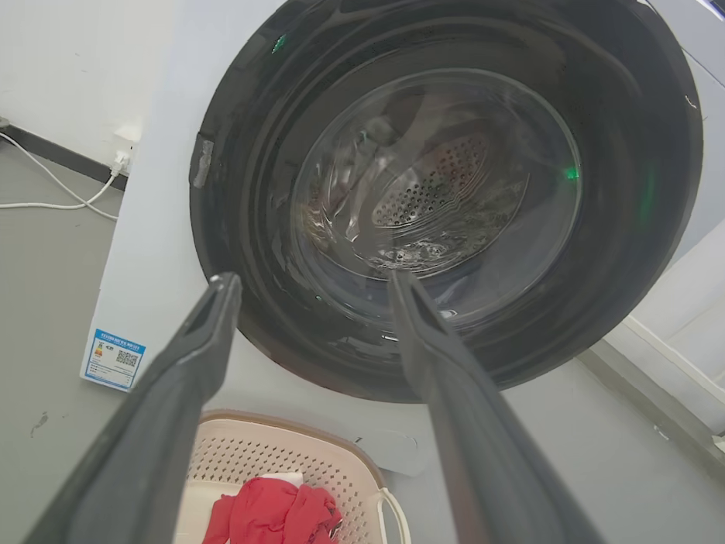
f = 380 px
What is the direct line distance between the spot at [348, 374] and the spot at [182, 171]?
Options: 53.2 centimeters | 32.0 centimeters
32.0 centimeters
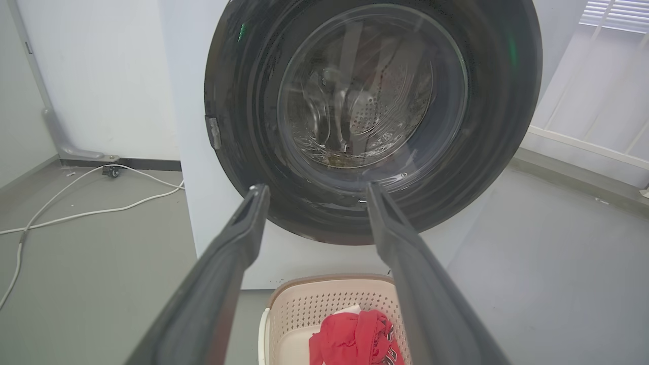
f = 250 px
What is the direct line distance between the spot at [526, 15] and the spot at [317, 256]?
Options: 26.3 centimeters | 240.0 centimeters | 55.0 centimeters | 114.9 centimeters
55.0 centimeters
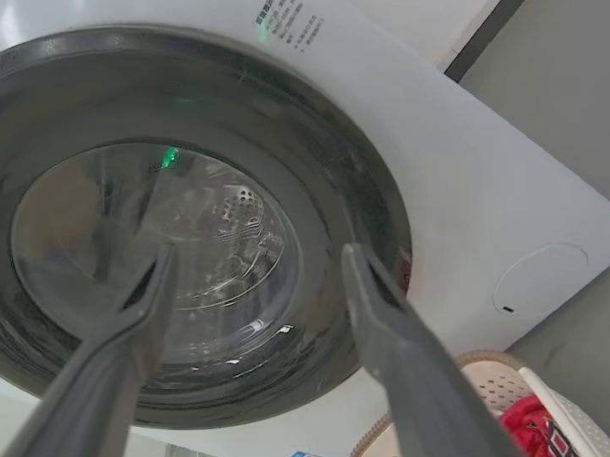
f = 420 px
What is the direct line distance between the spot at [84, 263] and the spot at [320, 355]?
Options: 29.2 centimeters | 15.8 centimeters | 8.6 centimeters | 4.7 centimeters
29.2 centimeters
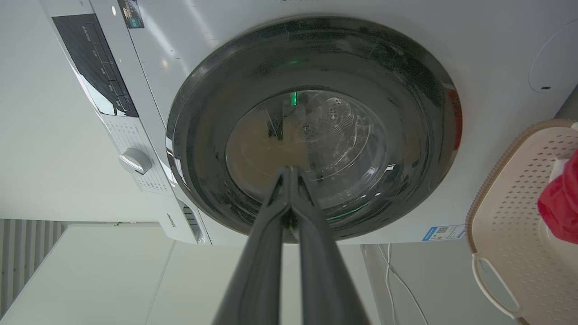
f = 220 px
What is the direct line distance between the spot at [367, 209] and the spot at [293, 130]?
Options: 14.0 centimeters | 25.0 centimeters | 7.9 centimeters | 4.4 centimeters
25.0 centimeters
